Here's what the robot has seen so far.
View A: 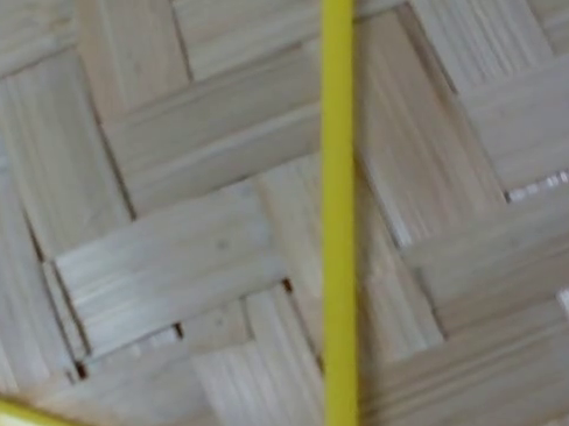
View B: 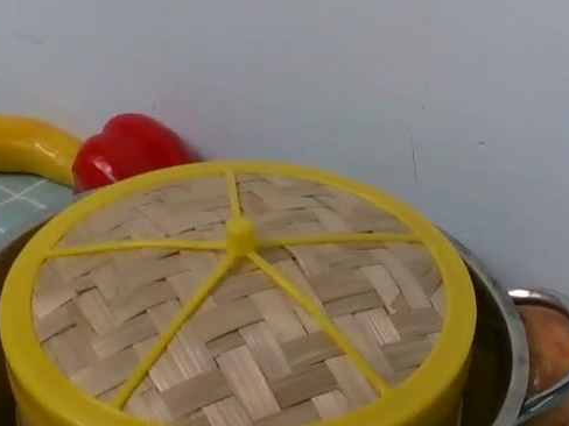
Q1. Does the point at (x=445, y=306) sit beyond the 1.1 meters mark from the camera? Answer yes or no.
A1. No.

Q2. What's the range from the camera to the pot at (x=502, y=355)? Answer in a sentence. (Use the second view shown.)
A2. Measured from the camera, the pot at (x=502, y=355) is 0.511 meters away.

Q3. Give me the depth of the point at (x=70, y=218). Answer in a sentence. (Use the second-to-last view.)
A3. The point at (x=70, y=218) is at a depth of 0.131 meters.

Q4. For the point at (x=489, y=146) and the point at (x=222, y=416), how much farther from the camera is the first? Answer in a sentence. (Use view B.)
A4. Relative to the point at (x=222, y=416), the point at (x=489, y=146) is further back by 0.143 meters.

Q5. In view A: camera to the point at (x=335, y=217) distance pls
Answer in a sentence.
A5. Relative to the camera, the point at (x=335, y=217) sits at a depth of 0.126 meters.

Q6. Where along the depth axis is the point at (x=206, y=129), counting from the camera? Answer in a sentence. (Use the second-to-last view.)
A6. The distance between the lens and the point at (x=206, y=129) is 0.132 meters.

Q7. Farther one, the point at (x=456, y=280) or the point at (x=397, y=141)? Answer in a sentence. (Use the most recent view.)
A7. Of the point at (x=456, y=280) and the point at (x=397, y=141), the one sitting further away is the point at (x=397, y=141).

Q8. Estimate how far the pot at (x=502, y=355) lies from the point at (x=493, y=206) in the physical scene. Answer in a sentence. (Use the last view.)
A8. The point at (x=493, y=206) and the pot at (x=502, y=355) are 0.109 meters apart.

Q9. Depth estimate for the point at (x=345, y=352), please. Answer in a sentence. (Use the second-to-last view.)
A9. The point at (x=345, y=352) has a depth from the camera of 0.120 meters.

